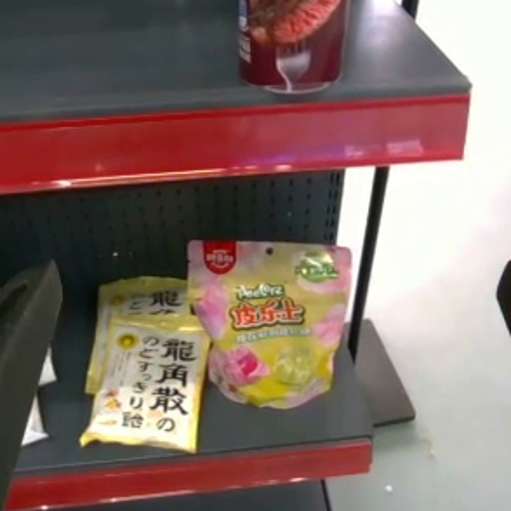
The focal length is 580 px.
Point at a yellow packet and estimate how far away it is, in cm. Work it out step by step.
Location: (157, 364)
Edges: (104, 377), (200, 389)
Size in pixels = √((200 - 104)² + (389 - 377)²) = 97 px
Physical size ≈ 11.8 cm
Depth = focal length · physical size / size in pixels = 580 · 11.8 / 97 = 70.6 cm
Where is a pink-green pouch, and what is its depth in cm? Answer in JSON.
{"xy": [270, 318], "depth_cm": 62.6}
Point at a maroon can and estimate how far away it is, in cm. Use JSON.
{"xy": [291, 30], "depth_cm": 32.0}
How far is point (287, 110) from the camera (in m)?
0.340
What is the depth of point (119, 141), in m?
0.337
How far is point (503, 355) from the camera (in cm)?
145.5
